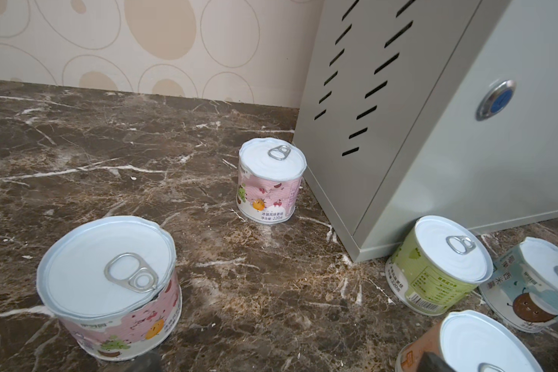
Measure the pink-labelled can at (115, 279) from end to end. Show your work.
True span ≈ 9.4 cm
Edges: (72, 230), (166, 337)
Apparent span = √((166 - 72)² + (337 - 230)²) = 142 px
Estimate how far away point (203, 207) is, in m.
0.295
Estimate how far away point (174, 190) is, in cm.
30.2
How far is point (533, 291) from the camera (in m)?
0.251
